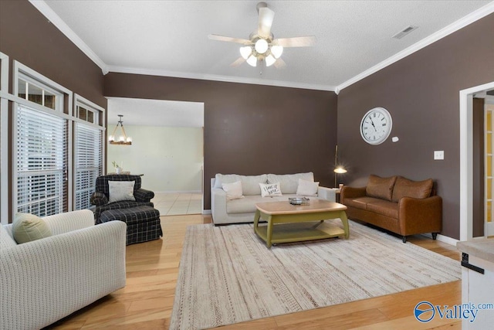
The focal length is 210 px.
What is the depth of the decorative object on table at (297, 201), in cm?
324.0
